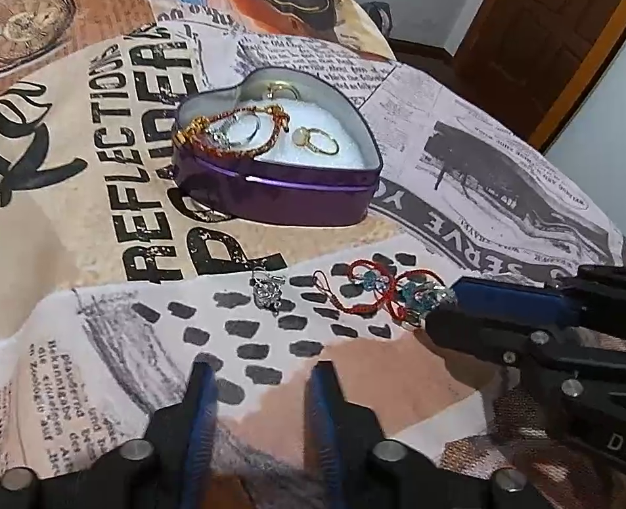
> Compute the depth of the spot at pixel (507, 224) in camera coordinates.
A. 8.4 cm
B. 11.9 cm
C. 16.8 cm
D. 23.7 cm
D
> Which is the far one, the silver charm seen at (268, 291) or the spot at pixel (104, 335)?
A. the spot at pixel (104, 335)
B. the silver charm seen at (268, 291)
B
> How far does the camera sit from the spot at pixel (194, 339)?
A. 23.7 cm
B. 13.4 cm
B
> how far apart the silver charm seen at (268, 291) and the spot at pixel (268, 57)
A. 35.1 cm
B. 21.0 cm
B
